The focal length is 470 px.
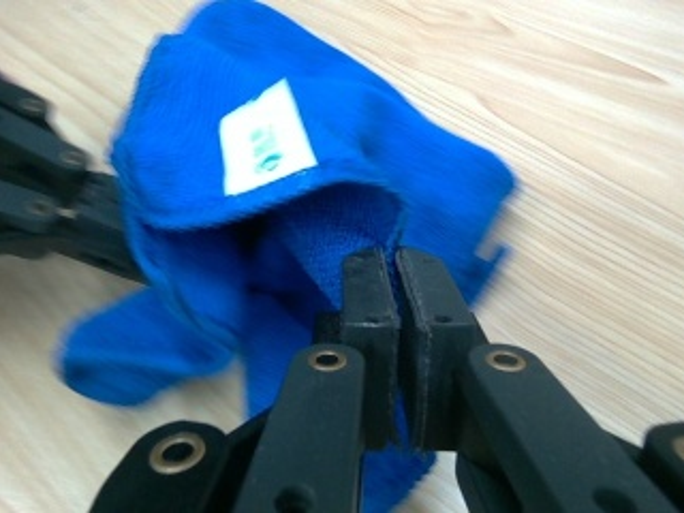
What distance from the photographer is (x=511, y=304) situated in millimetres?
146

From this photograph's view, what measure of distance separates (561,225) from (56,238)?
6.27 inches

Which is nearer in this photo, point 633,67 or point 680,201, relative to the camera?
point 680,201

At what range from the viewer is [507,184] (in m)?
0.168

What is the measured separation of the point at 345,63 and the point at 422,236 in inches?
3.89

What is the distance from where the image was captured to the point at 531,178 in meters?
0.173

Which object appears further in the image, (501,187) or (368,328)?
(501,187)

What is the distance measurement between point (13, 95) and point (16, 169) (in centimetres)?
2.5

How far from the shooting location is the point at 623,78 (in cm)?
19.7

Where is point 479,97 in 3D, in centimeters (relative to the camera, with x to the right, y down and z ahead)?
(6.0, -7.0, 20.2)

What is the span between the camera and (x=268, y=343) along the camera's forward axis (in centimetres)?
13.7

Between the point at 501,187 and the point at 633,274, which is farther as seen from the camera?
the point at 501,187

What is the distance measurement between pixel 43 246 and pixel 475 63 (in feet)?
0.627

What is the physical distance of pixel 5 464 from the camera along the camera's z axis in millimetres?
140

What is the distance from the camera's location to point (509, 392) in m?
0.062

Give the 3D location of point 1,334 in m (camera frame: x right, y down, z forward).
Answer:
(-0.122, 0.028, 0.167)

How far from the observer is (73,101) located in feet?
0.800

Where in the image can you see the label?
[263,137]
